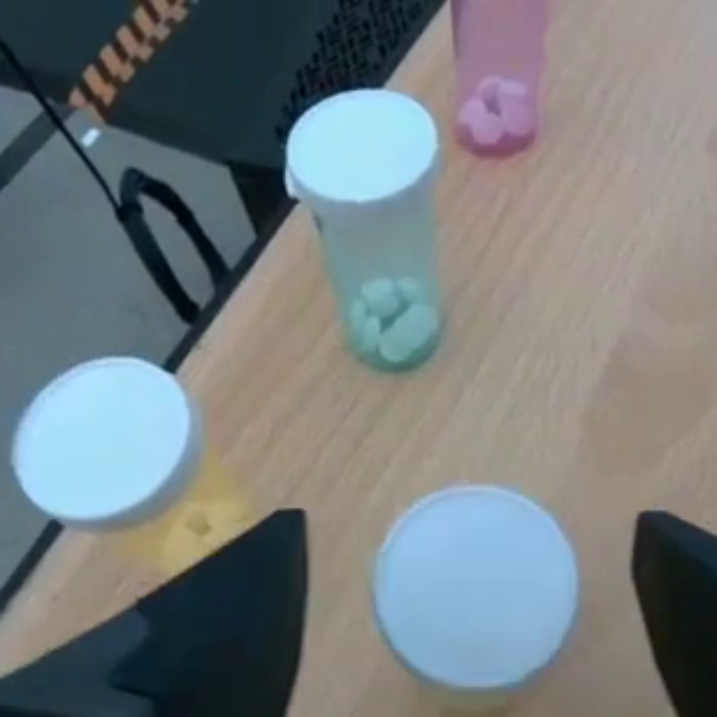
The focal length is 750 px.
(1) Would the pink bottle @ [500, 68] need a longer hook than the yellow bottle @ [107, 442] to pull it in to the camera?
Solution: Yes.
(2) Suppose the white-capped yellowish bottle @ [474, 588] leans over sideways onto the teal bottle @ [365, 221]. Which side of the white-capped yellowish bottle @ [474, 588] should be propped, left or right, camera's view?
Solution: Left.
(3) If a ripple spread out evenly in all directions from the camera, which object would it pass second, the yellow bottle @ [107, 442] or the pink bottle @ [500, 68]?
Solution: The pink bottle.
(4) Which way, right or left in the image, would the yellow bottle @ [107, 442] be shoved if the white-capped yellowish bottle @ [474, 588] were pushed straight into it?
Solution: Left.
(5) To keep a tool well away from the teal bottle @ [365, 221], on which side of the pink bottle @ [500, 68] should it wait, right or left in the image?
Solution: Right.
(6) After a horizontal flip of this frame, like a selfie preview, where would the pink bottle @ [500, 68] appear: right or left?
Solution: Left.
